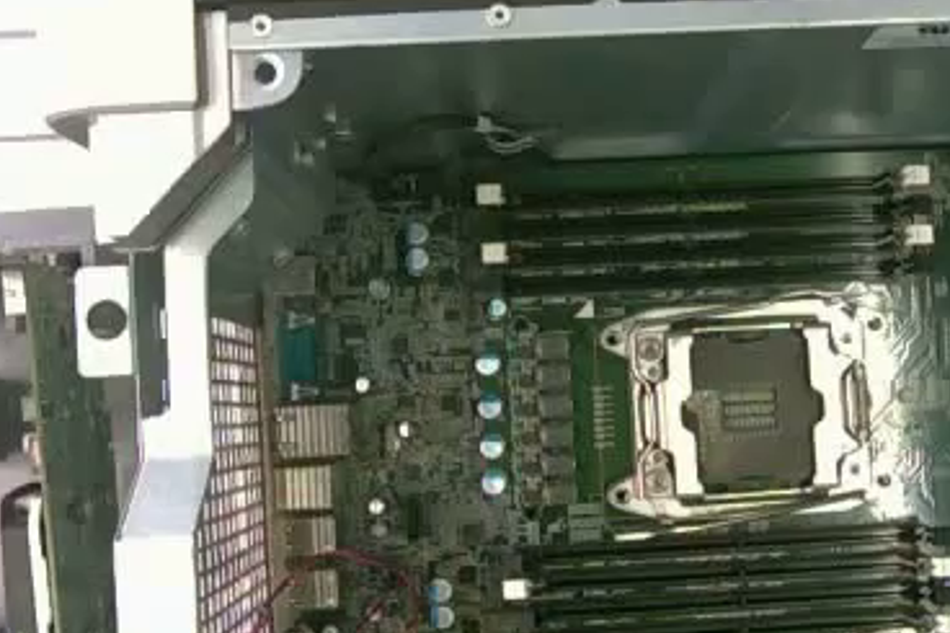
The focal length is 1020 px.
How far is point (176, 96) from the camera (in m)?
0.210
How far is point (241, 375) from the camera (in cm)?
30.5
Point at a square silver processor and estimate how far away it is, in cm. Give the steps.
Location: (755, 394)
Edge pixels: (635, 415), (885, 398)
Size in pixels = √((885 − 635)² + (415 − 398)²) = 251 px
True size ≈ 9.0 cm
Distance = focal length × true size ÷ size in pixels = 1020 × 9.0 ÷ 251 = 36.6 cm
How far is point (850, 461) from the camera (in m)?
0.360
